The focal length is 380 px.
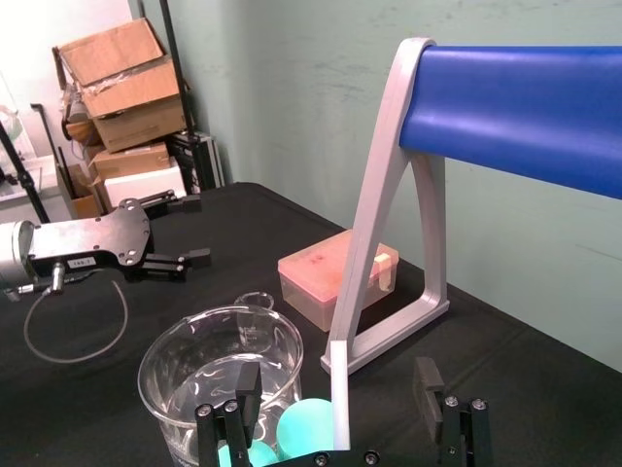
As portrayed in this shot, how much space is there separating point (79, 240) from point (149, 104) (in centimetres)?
147.4

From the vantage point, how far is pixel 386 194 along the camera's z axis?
0.960ft

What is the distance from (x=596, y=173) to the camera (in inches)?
7.48

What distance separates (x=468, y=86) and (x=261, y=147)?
118.7cm

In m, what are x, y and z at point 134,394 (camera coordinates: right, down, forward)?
(-0.167, 0.144, 0.352)

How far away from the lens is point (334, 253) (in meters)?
0.451

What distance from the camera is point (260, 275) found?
0.515 metres

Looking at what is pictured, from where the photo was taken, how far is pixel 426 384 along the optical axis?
16.1 centimetres

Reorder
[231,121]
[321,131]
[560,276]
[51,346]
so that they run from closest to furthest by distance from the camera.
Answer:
[51,346] → [560,276] → [321,131] → [231,121]

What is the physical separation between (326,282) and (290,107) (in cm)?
84.8

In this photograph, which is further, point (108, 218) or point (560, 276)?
point (560, 276)

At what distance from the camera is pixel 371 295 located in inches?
17.32

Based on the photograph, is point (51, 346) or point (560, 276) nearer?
point (51, 346)

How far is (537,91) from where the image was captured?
0.680 ft

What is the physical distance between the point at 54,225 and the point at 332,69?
74.4 cm

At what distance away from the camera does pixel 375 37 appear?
775mm

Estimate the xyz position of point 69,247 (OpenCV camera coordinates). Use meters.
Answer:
(-0.216, 0.007, 0.334)
